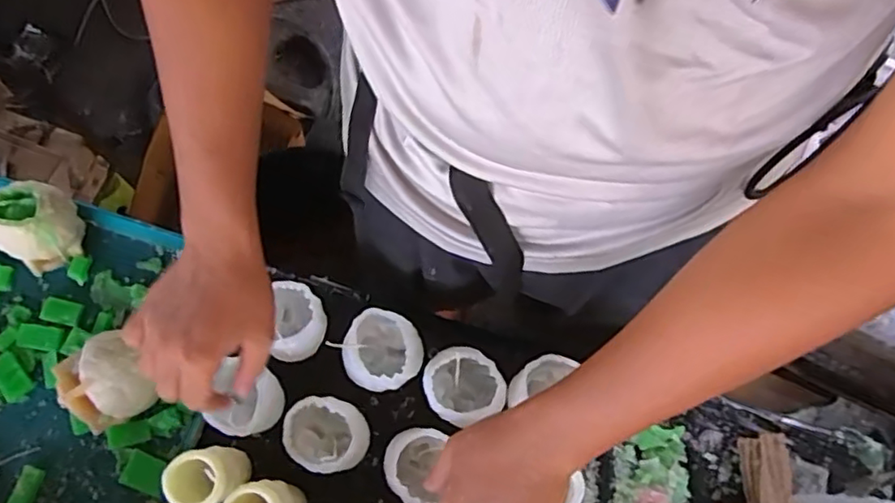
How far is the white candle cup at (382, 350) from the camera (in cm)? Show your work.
Edges: (377, 308), (377, 392)
True span ~ 8.2 cm
Apparent span = 392 - 308 = 84 px
Focal length ~ 610 px
Depth = focal length * true span / apparent span = 610 * 8.2 / 84 = 59.5 cm
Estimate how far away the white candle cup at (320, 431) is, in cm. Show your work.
Edges: (282, 435), (370, 435)
True span ~ 8.4 cm
Apparent span = 370 - 282 = 88 px
Depth = focal length * true span / apparent span = 610 * 8.4 / 88 = 58.2 cm
